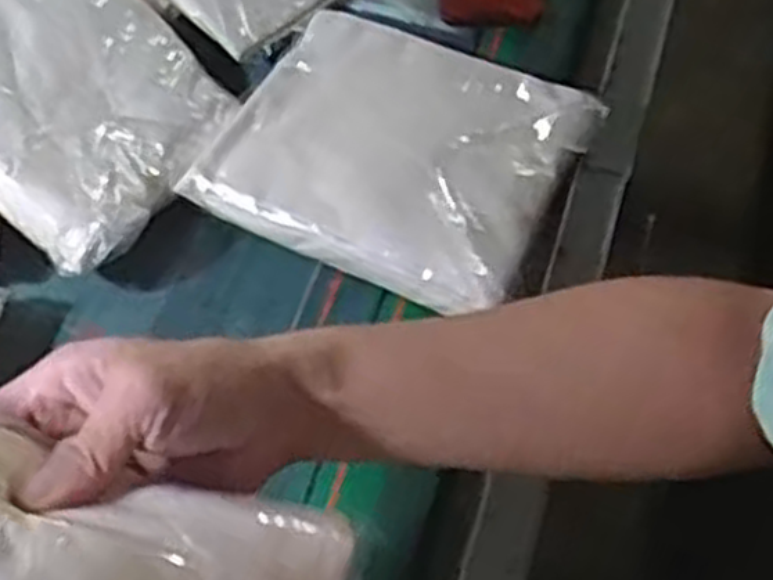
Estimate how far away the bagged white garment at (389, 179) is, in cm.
71.2
